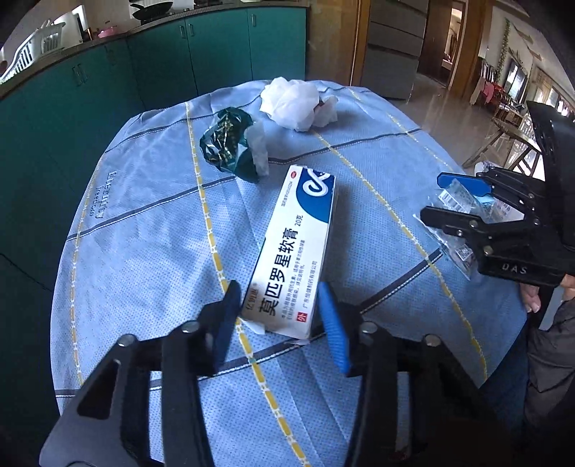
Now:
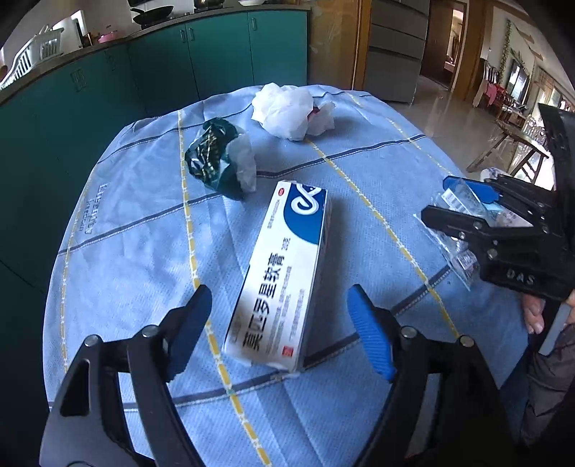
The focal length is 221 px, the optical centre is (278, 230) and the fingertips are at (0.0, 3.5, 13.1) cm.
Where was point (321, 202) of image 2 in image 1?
[330, 186]
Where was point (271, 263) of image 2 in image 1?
[286, 236]
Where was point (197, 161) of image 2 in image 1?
[213, 146]
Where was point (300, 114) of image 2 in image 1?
[307, 107]
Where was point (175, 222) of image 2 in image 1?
[191, 204]
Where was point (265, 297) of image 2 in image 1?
[281, 267]
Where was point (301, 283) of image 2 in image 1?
[313, 255]
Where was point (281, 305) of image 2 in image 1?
[296, 274]
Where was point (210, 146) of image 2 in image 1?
[227, 132]
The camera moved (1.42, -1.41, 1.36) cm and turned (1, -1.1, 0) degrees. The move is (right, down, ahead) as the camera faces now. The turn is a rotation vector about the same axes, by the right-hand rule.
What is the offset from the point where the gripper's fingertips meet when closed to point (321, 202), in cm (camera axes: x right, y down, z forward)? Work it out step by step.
Same point in image 1: (330, 186)
Lens distortion: too large to triangulate
Depth by eye ≈ 16.1 cm
Right of the camera = (x - centre x) × depth / focal length = (321 - 278) × 16.1 / 221 = 3.1 cm
Down from the camera = (y - centre y) × depth / focal length = (202 - 230) × 16.1 / 221 = -2.0 cm
From the fingertips = (right, down, depth) - fingertips = (3.1, -2.0, 16.1) - (0.0, 3.5, 13.1) = (3.1, -5.5, 3.0) cm
Between the fingers? no
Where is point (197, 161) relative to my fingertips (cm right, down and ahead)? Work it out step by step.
Same point in image 1: (213, 146)
Lens distortion: small
With the camera's turn undone = (213, 146) rotated by (-1, 1.1, 0) degrees = (218, 151)
Parallax in x = 218 - 197 = 21 px
Pixels from centre = 218 - 278 = -60 px
Depth = (focal length × move right - pixels from centre × move ahead) / parallax = (221 × 1.42 - (-60) × 1.36) / 21 = (313.82 - (-81.6)) / 21 = 395.42 / 21 = 18.8 cm
Right of the camera ≈ -7.5 cm
Down from the camera ≈ -6.5 cm
From the fingertips = (right, down, depth) - fingertips = (-7.5, -6.5, 18.8) - (0.0, 3.5, 13.1) = (-7.5, -10.0, 5.7) cm
Between the fingers? no
